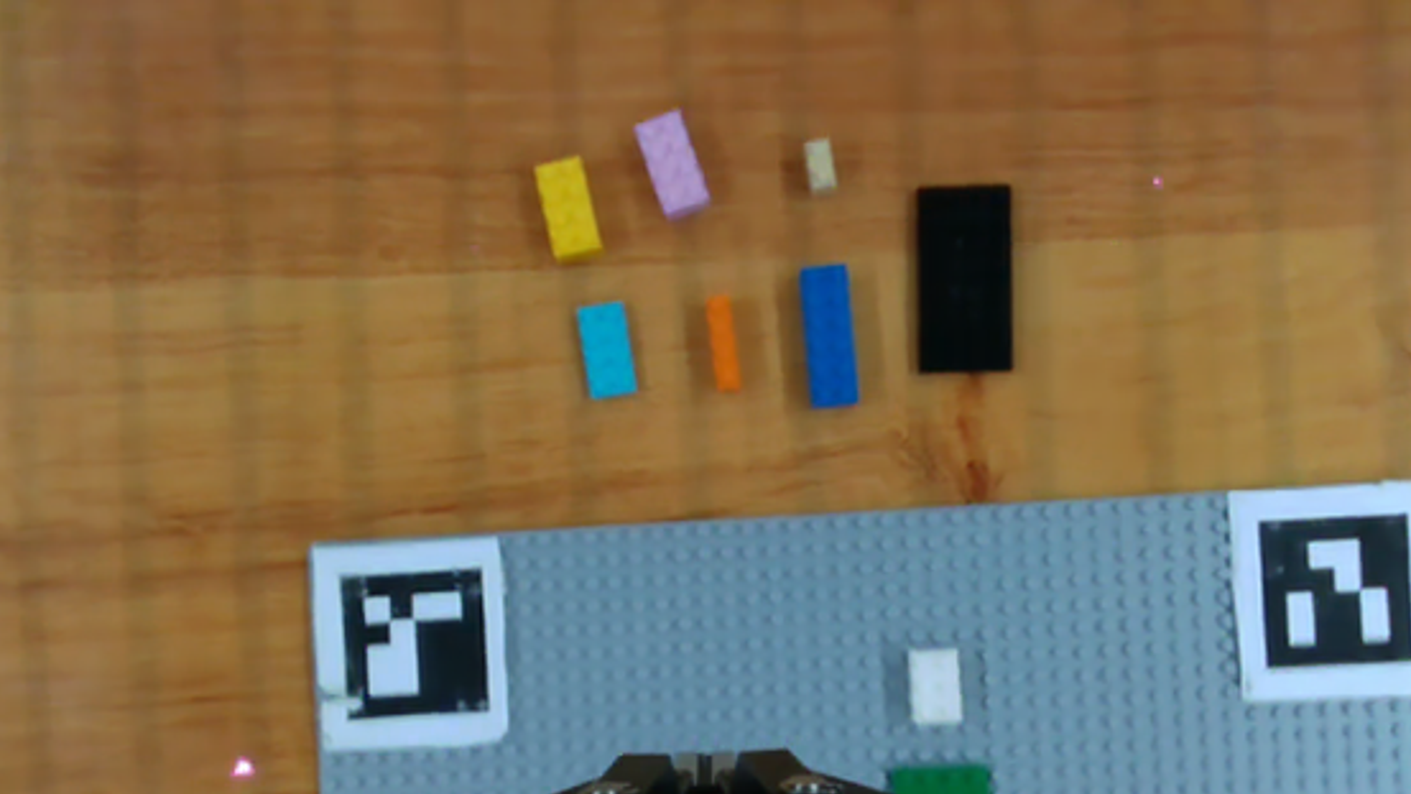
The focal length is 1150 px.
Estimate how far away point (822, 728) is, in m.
0.399
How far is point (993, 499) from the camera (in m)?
0.399
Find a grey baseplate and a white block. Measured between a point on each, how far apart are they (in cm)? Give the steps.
Grey baseplate: at (1113, 764), depth ~ 39.3 cm
White block: at (932, 682), depth ~ 38.9 cm
Difference in the image plane ~ 6.8 cm
Depth difference = 39.3 - 38.9 = 0.4 cm
Total distance = sqrt(difference in the image plane**2 + depth difference**2) = sqrt(6.8**2 + 0.4**2) = 6.8 cm
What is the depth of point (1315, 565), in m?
0.391
